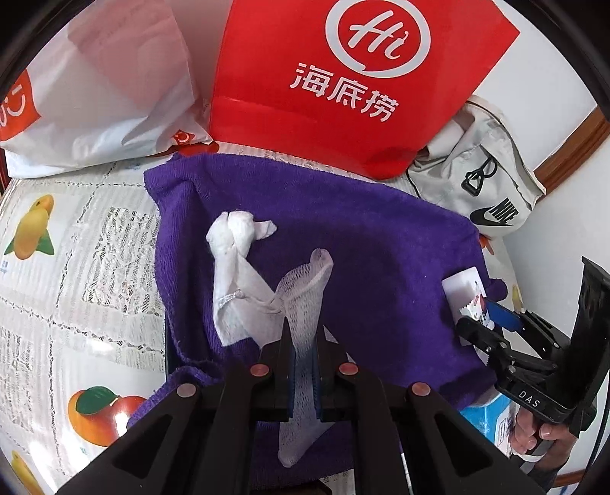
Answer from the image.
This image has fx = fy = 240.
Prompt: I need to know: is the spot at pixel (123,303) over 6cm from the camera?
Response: yes

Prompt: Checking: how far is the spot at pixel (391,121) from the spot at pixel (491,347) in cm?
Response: 21.8

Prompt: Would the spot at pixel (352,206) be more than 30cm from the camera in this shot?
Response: no

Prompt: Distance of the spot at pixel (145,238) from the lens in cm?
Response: 14.1

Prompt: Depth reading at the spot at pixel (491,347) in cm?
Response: 13.0

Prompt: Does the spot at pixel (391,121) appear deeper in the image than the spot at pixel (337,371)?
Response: yes

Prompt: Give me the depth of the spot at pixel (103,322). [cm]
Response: 10.8

